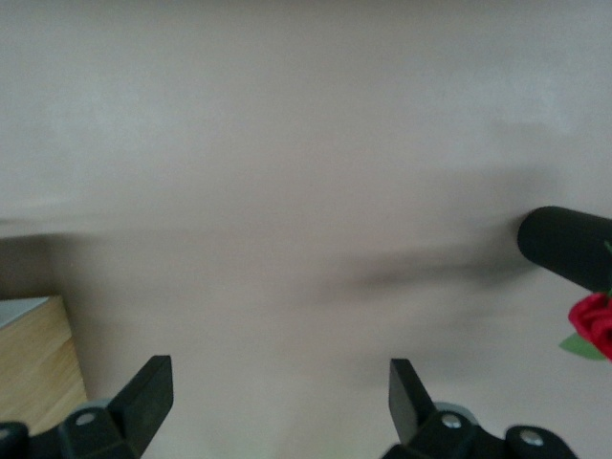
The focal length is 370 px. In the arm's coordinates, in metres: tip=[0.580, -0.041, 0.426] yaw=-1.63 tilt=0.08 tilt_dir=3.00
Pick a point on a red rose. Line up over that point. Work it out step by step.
Red rose: at (591, 313)
Going straight down, the gripper lands at: (300, 216)
Error right in the picture ≈ 0.213 m
Error up in the picture ≈ -0.019 m
Picture right, in the arm's axes = (cos(yaw), sin(yaw)) = (cos(-1.63), sin(-1.63)) = (-0.059, -0.998)
Picture up, in the arm's axes = (-sin(yaw), cos(yaw)) = (0.998, -0.059)
Move = error right × picture right + error up × picture up = 0.213 × (-0.059, -0.998) + (-0.019) × (0.998, -0.059) = (-0.032, -0.211) m
Target = tip + move = (0.580, -0.041) + (-0.032, -0.211) = (0.548, -0.252) m
Distance to move = √((-0.032)² + (-0.211)²) = 0.213 m
Already lined up (within 0.02 m)? 0.213 ≥ 0.02, so no
